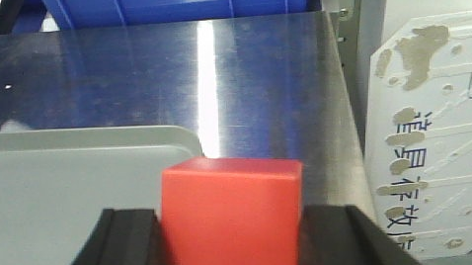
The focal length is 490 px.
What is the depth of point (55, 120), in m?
0.478
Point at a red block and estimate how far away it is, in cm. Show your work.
Location: (230, 211)
Edges: (163, 236), (297, 240)
Apparent size = sqrt((297 - 163)**2 + (240 - 236)**2) = 134 px
True size ~ 3.0 cm
Distance from the camera = focal length * true size / apparent size = 490 * 3.0 / 134 = 11.0 cm
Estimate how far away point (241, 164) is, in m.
0.120
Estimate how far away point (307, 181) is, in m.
0.383
